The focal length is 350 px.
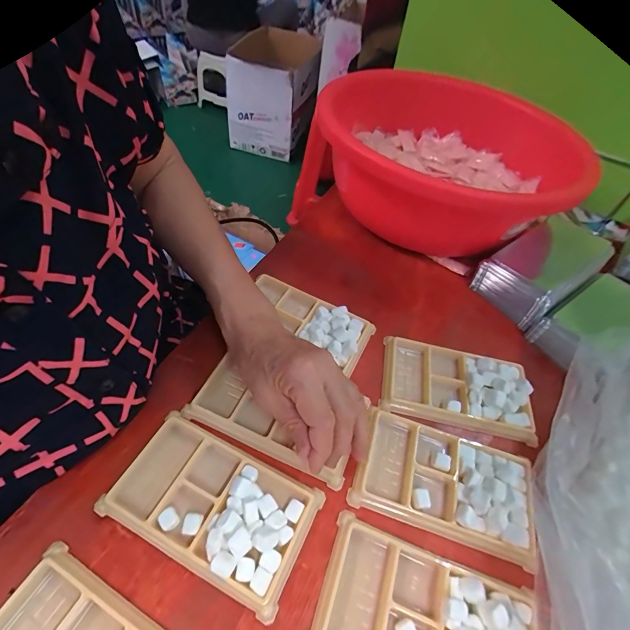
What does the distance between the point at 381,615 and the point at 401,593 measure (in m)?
0.024

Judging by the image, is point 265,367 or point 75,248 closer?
point 75,248

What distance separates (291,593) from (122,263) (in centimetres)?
24.2

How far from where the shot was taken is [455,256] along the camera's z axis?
412 millimetres

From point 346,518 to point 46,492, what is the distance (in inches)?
8.30

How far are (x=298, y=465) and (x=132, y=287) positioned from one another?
0.178 m

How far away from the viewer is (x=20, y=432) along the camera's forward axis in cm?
20.1

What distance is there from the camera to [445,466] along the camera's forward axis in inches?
10.73

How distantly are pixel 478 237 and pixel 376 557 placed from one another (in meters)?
0.303

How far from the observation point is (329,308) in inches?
14.08

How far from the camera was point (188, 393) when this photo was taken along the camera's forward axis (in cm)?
30.2

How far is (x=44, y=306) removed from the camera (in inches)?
7.21

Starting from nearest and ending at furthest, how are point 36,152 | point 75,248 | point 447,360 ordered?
point 36,152, point 75,248, point 447,360

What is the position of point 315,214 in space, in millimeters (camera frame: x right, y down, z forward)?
(0, -134, 467)

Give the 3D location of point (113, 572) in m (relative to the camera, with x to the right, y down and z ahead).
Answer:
(-0.128, 0.164, 0.223)

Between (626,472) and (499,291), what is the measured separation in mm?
195

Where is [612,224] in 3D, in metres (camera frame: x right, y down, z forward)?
(0.389, -0.118, 0.457)

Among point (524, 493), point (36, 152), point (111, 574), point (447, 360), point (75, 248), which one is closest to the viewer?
point (36, 152)

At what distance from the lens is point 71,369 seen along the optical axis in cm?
20.2

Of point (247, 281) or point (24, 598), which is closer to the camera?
point (24, 598)

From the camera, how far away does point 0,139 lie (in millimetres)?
136

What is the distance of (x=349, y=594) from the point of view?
229 mm

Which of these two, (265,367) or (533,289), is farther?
(533,289)
